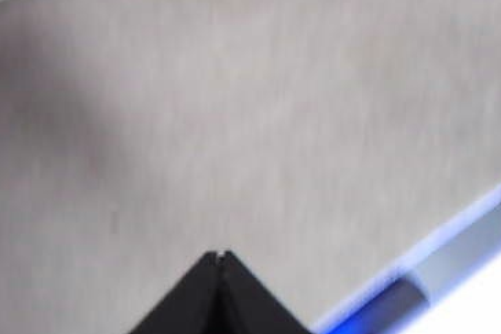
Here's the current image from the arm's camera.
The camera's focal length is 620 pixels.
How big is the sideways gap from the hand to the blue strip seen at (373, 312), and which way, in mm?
right: 87 millimetres
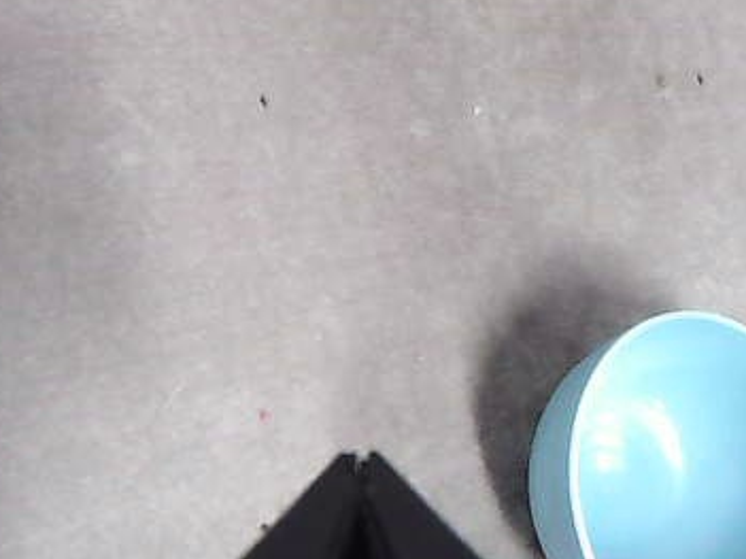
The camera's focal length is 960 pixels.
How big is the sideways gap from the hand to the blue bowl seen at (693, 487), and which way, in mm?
right: 129 millimetres
